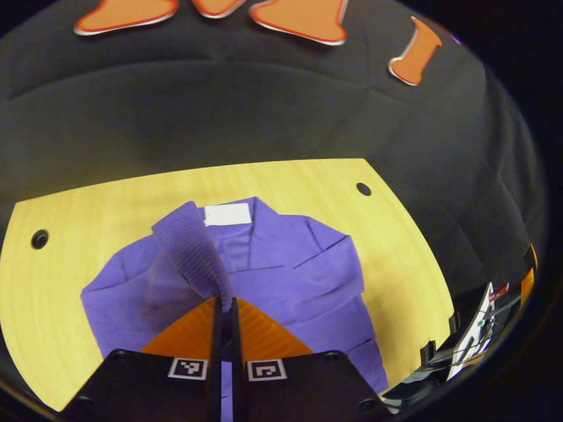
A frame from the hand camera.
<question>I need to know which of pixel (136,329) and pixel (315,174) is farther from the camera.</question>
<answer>I'd go with pixel (315,174).</answer>
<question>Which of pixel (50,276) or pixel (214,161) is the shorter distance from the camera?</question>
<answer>Pixel (50,276) is the nearer one.</answer>
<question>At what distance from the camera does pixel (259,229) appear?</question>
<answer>It's 0.445 m away.</answer>
